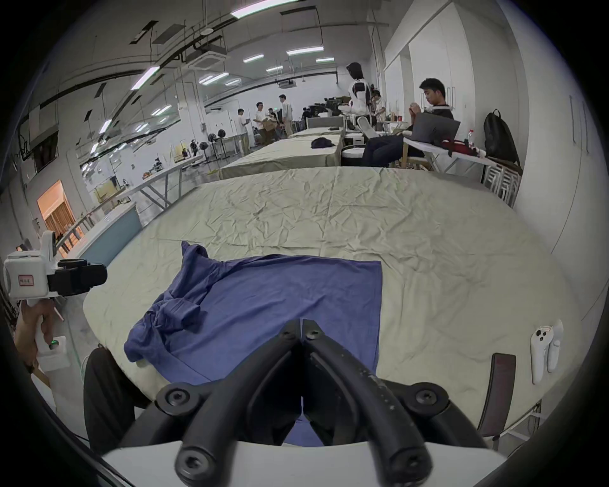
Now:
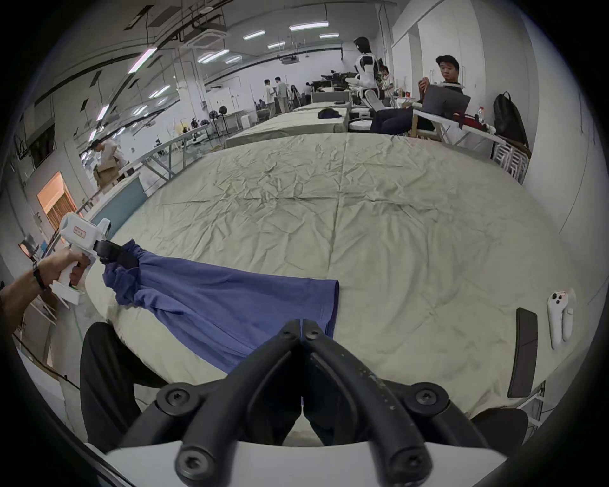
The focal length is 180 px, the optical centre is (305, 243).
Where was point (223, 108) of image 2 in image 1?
[221, 132]
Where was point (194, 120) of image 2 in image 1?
[193, 142]
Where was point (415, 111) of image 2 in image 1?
[405, 140]
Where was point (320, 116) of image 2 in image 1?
[313, 145]
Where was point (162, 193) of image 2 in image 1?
[157, 224]
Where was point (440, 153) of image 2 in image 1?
[428, 186]
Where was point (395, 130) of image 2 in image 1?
[386, 159]
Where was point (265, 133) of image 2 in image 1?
[260, 163]
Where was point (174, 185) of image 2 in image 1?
[169, 218]
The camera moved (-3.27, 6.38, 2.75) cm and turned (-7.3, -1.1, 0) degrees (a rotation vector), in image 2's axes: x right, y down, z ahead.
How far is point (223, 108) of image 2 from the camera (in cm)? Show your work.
Same point in image 1: (221, 132)
Lens distortion: too large to triangulate
Depth by eye ≈ 470.0 cm
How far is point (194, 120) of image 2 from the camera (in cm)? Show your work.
Same point in image 1: (193, 142)
Lens distortion: too large to triangulate
Depth by eye ≈ 520.0 cm
